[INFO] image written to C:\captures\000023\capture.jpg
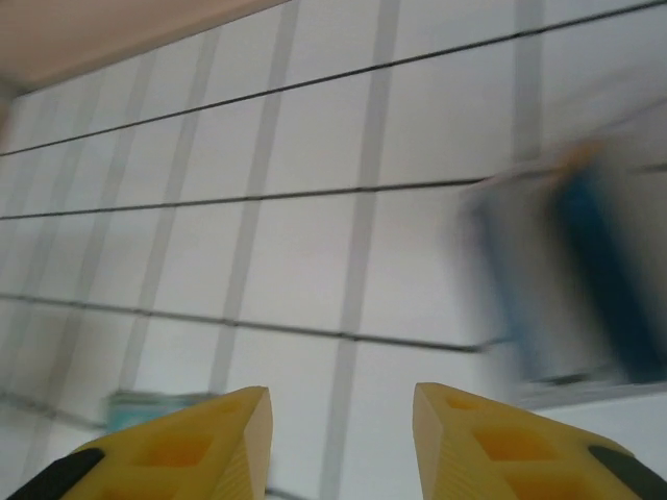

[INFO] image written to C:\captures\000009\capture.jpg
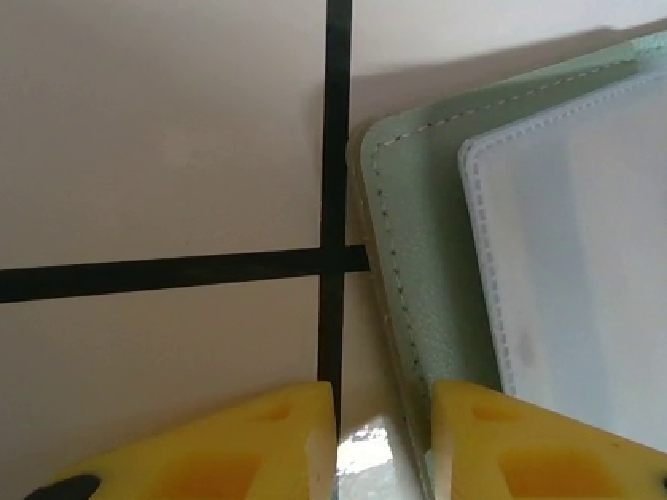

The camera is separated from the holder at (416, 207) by 3.6 inches.
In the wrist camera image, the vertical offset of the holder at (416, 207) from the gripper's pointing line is 1.1 inches up.
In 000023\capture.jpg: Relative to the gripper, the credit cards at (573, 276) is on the right.
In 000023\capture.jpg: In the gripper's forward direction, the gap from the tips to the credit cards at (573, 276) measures 3.3 inches.
